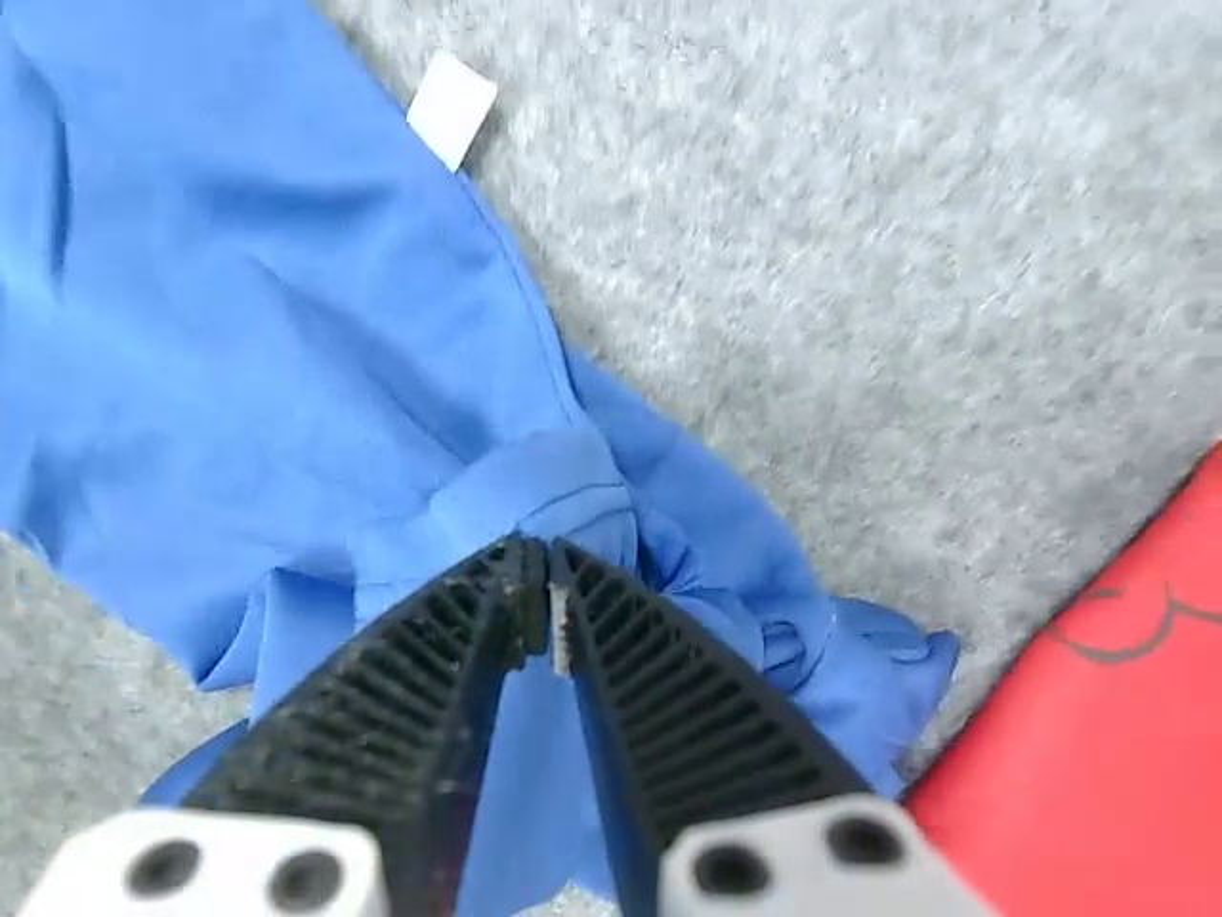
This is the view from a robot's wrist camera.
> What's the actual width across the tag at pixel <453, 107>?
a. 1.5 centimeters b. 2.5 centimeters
a.
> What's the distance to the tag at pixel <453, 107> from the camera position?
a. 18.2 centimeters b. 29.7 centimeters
a.
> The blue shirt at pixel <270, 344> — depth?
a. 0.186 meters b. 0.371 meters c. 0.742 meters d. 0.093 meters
a.
